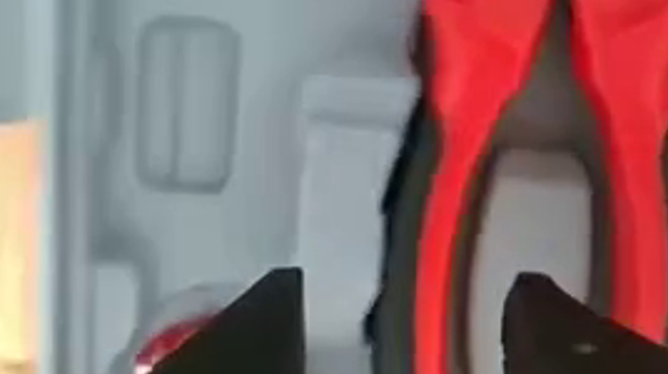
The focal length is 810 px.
Prompt: Could you estimate how far pixel 250,140 is from the camera? Tell me briefly.
Response: From where the picture was taken, pixel 250,140 is about 14.9 cm away.

Prompt: pixel 532,63 further than 18 cm from cam
Yes or no?
Response: no

Prompt: Is pixel 108,41 less than 20 cm out from the lens? Yes or no?
Response: yes

Prompt: camera distance: pixel 120,203 less than pixel 619,26? Yes or no?
Response: no

Prompt: How far are pixel 659,327 and pixel 532,63 from each other? Tell me briefly.
Response: The distance separating pixel 659,327 and pixel 532,63 is roughly 5.0 cm.

Prompt: the depth at pixel 659,327? Tell me briefly.
Response: Pixel 659,327 appears at a camera distance of 13.7 cm.

